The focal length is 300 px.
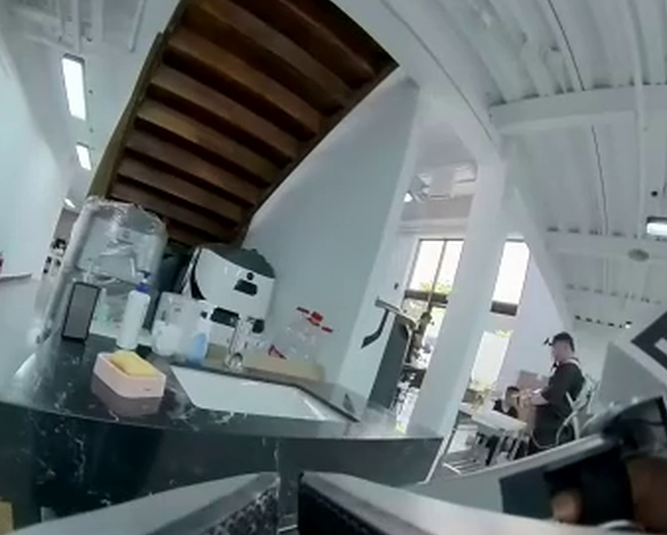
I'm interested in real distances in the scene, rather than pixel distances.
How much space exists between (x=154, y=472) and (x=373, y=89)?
230.1 cm

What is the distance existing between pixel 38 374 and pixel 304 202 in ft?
6.674

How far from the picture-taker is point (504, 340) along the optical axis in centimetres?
619.2

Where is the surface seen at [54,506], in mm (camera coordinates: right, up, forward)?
(-356, -292, 200)

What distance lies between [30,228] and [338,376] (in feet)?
15.653

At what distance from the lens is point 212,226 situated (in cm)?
268.7

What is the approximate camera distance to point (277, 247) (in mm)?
2258

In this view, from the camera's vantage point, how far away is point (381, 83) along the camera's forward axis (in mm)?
2068

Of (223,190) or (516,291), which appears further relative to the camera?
(516,291)

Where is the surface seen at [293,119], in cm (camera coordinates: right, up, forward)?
(-25.9, 105.2, 205.9)

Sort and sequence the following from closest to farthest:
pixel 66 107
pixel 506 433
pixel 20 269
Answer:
1. pixel 506 433
2. pixel 66 107
3. pixel 20 269

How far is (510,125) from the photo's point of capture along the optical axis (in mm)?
1905

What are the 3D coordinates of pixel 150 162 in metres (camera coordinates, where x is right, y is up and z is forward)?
(-1.427, 0.908, 2.146)

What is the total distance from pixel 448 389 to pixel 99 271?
2231 mm

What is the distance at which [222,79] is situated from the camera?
176.8 cm

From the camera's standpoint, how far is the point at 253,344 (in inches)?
73.62

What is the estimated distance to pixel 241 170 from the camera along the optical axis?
2396 mm

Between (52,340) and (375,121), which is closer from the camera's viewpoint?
(52,340)

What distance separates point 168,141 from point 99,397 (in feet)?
7.510

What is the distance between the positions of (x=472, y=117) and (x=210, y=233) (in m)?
2.331

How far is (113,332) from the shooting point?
3.690ft

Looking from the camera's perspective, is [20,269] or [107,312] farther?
[20,269]

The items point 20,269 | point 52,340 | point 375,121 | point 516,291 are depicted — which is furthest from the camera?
point 516,291
